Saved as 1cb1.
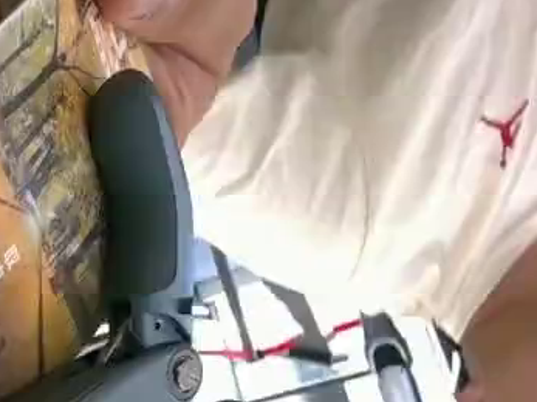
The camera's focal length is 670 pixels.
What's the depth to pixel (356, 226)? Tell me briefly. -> It's about 61.9 centimetres away.
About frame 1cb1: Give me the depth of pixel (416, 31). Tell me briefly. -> Pixel (416, 31) sits about 60.4 centimetres away.
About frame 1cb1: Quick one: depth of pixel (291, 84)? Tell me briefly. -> Roughly 61.2 centimetres from the viewpoint.
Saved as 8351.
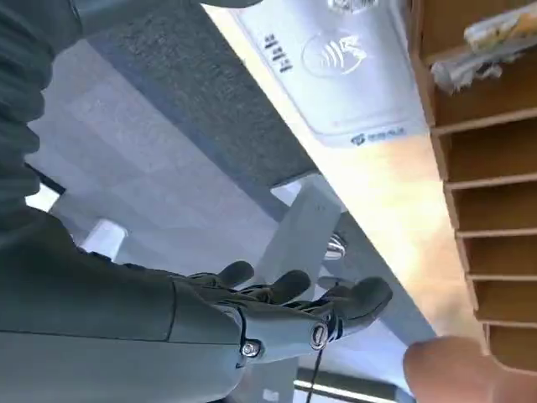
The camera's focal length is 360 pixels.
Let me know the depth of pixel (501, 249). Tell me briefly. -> I'd say 17.5 centimetres.
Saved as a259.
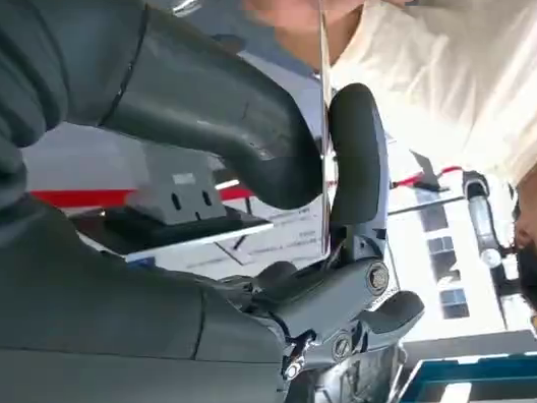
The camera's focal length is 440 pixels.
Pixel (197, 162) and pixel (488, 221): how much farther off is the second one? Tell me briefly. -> Something like 50.3 centimetres.
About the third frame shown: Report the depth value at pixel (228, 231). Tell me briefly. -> I'd say 131.6 centimetres.
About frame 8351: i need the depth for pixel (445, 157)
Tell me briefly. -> Somewhere near 15.7 centimetres.
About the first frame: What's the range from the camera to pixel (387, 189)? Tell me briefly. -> I'd estimate 61.3 centimetres.
